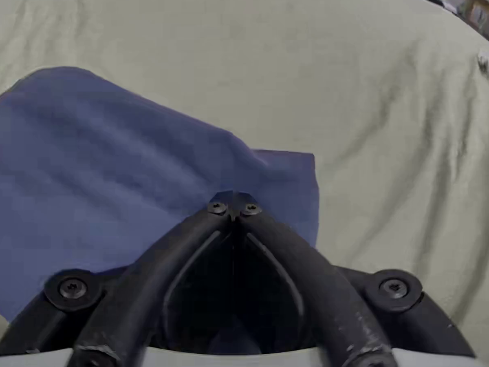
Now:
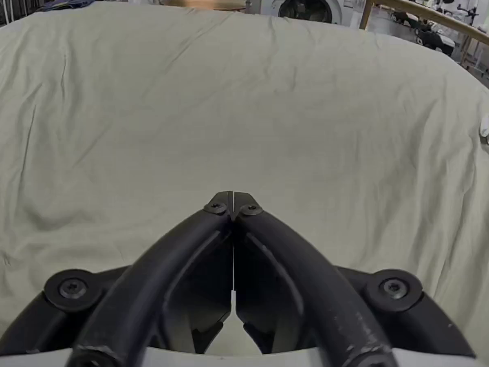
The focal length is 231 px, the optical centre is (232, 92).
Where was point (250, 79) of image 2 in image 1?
[251, 0]
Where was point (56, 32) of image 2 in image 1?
out of view
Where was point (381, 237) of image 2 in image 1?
[390, 122]
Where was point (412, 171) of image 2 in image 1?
[413, 76]
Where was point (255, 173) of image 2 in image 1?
[257, 60]
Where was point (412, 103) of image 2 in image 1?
[410, 31]
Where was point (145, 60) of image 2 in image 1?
out of view
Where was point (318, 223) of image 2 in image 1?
[322, 101]
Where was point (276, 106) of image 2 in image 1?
[276, 17]
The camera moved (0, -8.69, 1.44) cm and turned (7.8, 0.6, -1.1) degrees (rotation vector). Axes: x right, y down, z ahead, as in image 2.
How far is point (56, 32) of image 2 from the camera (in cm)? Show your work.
Same point in image 1: out of view, so can't triangulate
Depth by eye ≈ 57.0 cm
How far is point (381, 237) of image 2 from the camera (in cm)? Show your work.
Same point in image 1: (390, 122)
Lens distortion: too large to triangulate
Depth by eye ≈ 16.8 cm
